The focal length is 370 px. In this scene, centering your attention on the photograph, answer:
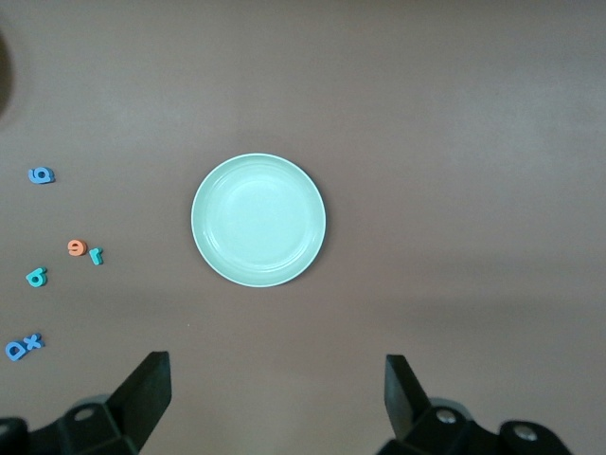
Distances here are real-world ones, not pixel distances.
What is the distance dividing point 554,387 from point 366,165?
0.47 meters

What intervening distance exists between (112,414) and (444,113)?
0.54m

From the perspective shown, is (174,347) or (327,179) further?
(174,347)

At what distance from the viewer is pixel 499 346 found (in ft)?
1.90

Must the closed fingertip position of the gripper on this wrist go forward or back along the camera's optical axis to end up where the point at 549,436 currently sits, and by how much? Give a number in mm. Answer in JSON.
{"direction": "back", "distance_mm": 68}

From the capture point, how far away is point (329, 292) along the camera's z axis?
0.58 meters

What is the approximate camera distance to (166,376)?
0.15 metres

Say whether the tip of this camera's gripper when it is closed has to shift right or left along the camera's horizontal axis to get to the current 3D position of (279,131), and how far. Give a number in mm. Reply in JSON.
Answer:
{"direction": "left", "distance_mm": 27}

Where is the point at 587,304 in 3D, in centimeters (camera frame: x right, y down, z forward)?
(43.8, 11.8, 56.3)

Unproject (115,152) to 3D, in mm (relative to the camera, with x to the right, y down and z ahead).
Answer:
(-291, -118, 557)

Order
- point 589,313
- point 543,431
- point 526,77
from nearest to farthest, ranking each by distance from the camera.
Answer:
point 543,431 < point 526,77 < point 589,313

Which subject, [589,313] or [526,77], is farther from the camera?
[589,313]

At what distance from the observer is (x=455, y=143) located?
535mm

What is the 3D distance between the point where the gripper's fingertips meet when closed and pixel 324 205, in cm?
40.6

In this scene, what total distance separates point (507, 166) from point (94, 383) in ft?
2.47

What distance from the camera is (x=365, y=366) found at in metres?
0.59

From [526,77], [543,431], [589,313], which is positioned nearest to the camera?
[543,431]

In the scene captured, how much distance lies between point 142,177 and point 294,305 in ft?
1.01

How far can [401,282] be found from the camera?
570 millimetres

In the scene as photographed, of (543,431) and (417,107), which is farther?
(417,107)

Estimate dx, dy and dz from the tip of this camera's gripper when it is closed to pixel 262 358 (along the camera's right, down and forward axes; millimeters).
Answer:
(-59, 153, 435)

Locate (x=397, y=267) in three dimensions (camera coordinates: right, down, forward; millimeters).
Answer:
(142, 60, 567)

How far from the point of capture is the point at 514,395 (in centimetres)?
59.1

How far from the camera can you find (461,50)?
51.5cm

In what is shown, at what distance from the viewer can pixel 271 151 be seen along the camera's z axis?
0.55 meters

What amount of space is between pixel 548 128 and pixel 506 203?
0.397 ft

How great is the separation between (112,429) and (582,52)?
674 mm
